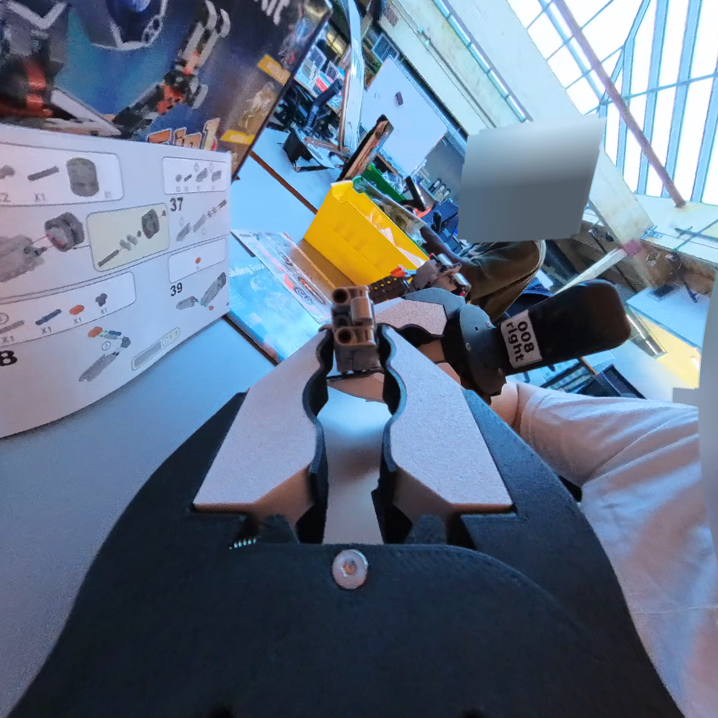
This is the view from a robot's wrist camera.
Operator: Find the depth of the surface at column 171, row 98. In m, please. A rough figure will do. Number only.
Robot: 0.14
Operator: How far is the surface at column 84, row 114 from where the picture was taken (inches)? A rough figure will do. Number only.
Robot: 5
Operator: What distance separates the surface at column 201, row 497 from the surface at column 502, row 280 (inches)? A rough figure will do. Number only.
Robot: 57
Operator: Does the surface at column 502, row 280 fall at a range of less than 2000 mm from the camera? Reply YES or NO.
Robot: YES
